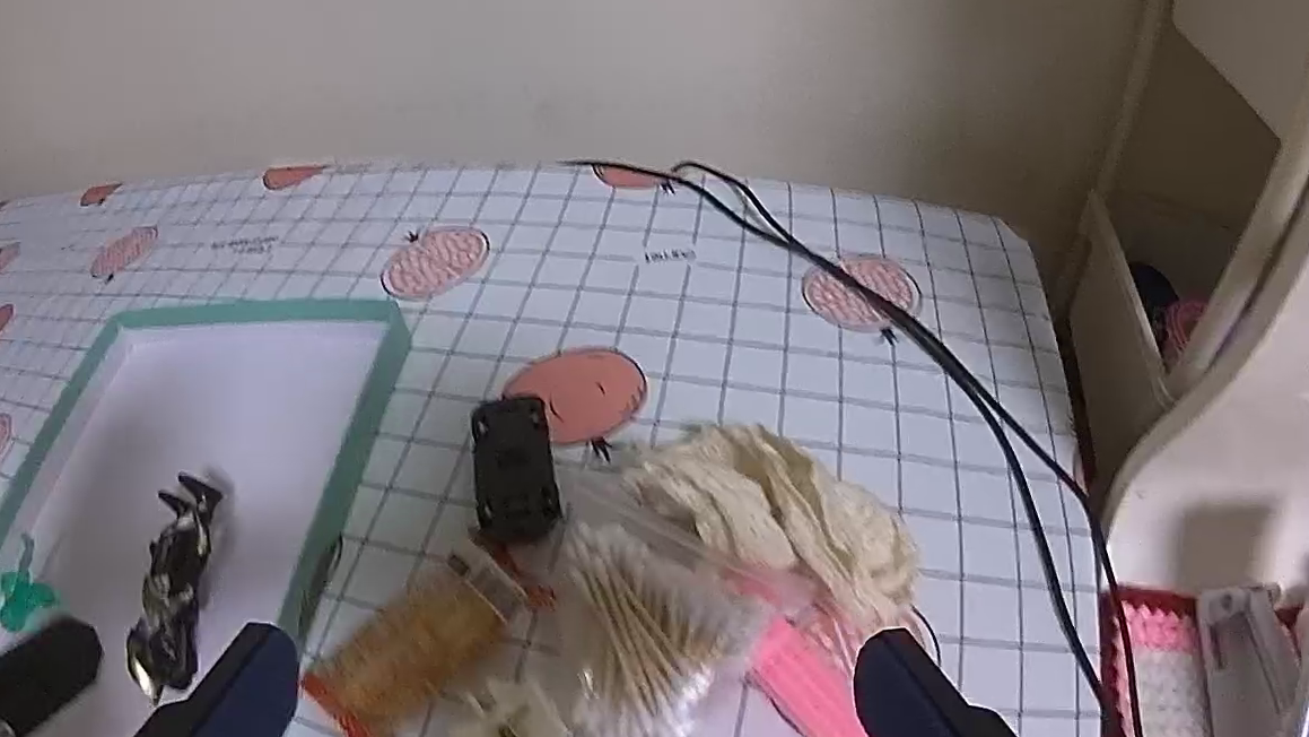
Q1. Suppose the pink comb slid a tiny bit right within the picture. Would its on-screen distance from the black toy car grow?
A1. Yes

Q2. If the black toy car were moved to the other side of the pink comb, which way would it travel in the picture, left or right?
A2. Right

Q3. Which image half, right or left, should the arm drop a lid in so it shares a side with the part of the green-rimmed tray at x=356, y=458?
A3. Left

